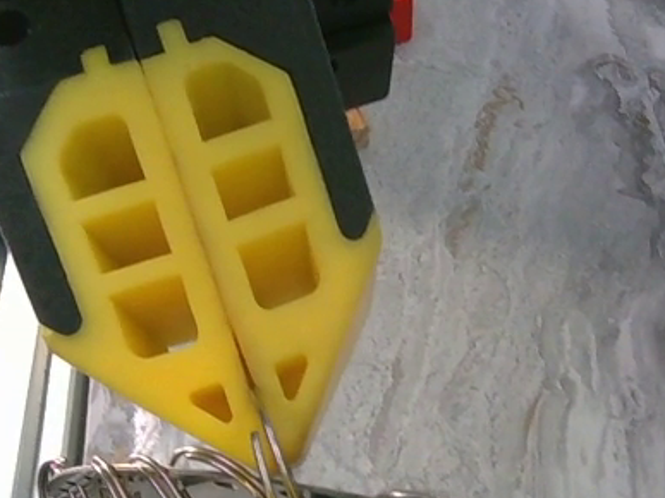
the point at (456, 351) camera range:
28.1cm.
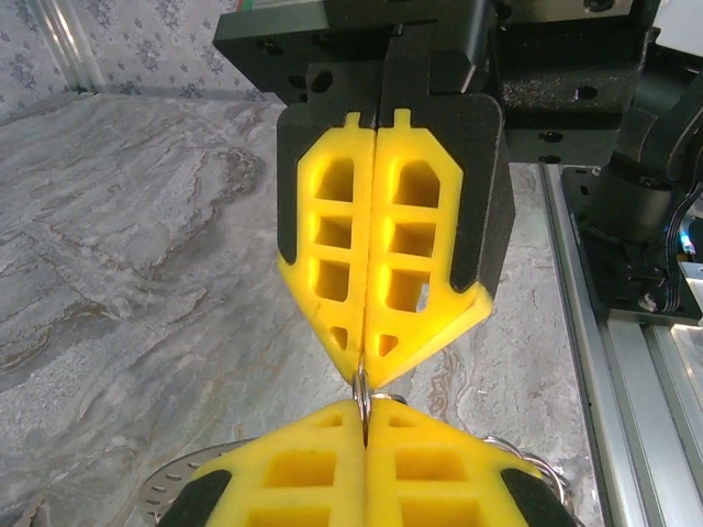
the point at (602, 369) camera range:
27.8cm.
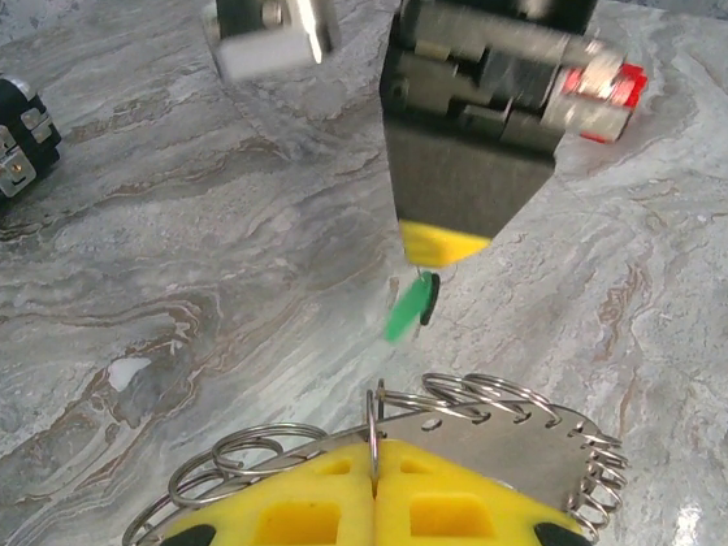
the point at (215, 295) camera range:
29.4cm.
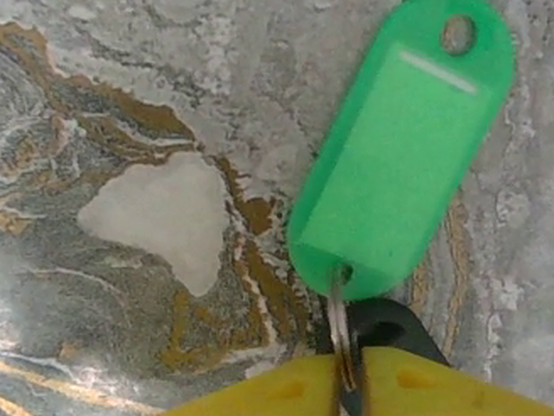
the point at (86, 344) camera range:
10.0cm.
